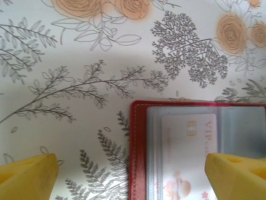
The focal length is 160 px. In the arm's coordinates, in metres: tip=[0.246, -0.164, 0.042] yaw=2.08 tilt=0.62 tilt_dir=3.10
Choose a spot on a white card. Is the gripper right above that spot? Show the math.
White card: at (183, 150)
Going straight down, the gripper lands at: (123, 148)
Error right in the image ≈ 0.048 m
Error up in the image ≈ -0.004 m
Image right, in the arm's axes = (cos(yaw), sin(yaw)) = (cos(2.08), sin(2.08)) = (-0.487, 0.873)
Image up, in the arm's axes = (-sin(yaw), cos(yaw)) = (-0.873, -0.487)
Move = error right · image right + error up · image up = 0.048 · (-0.487, 0.873) + (-0.004) · (-0.873, -0.487) = (-0.020, 0.044) m
Goal = tip + move = (0.246, -0.164) + (-0.020, 0.044) = (0.226, -0.120) m
Distance to move = √((-0.020)² + 0.044²) = 0.048 m
Lined up (within 0.02 m)? 0.048 ≥ 0.02, so no
